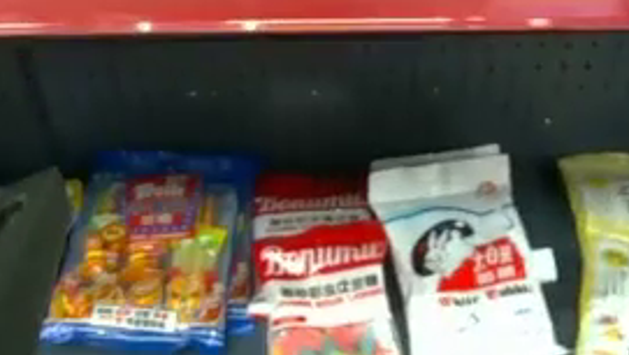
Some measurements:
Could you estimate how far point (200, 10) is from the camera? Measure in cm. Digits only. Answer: 35.4
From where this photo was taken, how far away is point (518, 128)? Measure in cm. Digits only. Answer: 80.5
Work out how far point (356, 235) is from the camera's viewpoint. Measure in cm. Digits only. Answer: 70.0
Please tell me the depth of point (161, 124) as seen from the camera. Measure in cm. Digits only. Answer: 79.0
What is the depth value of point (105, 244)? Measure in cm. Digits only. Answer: 71.0
